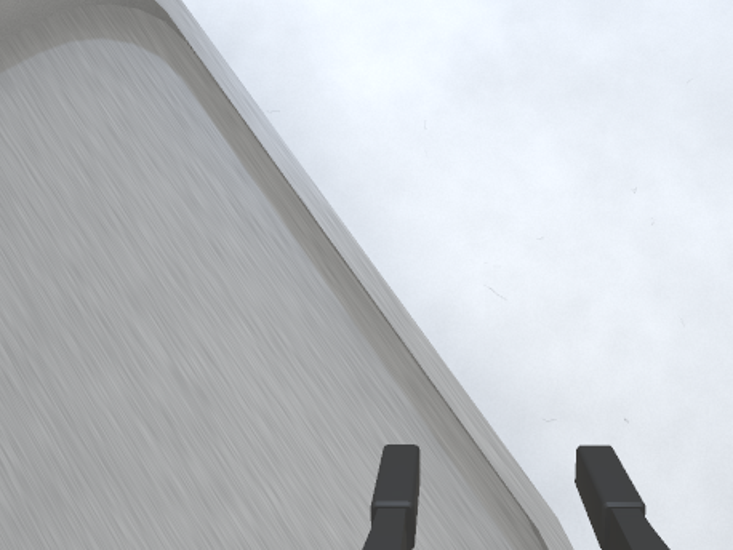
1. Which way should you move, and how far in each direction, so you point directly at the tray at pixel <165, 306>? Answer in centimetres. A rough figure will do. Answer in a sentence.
Move 11cm to the left and 1cm up to align with the tray.
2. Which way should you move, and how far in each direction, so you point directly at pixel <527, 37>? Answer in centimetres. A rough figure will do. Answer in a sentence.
Move 2cm to the right and 11cm up to align with pixel <527, 37>.
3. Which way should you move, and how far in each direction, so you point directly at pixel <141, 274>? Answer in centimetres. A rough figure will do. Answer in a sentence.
Move 12cm to the left and 2cm up to align with pixel <141, 274>.
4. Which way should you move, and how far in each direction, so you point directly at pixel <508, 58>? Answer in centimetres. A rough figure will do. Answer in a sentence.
Move 2cm to the right and 10cm up to align with pixel <508, 58>.
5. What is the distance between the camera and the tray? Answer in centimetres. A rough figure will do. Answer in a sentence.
It's about 20cm away.
